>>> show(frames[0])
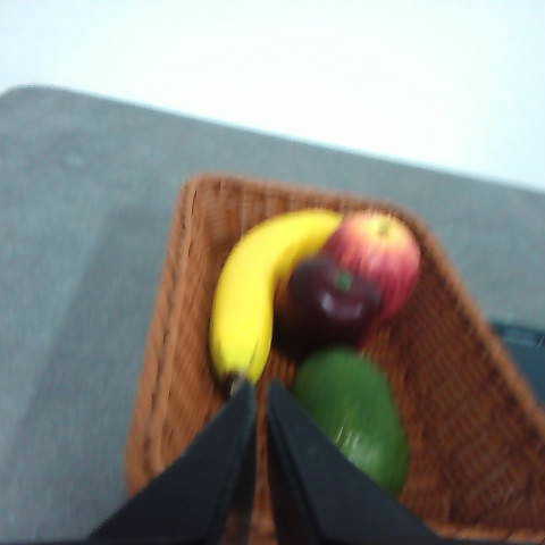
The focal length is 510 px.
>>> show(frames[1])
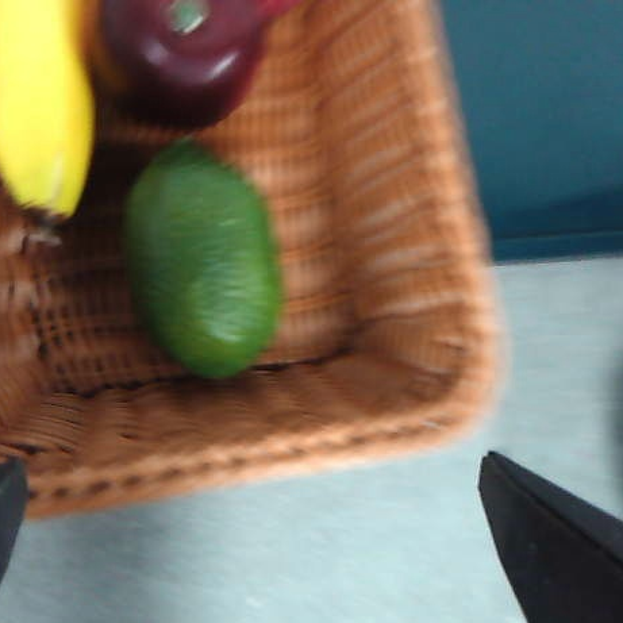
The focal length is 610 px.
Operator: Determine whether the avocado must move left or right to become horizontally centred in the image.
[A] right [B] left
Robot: A
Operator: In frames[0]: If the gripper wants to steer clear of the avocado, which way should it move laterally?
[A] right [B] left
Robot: B
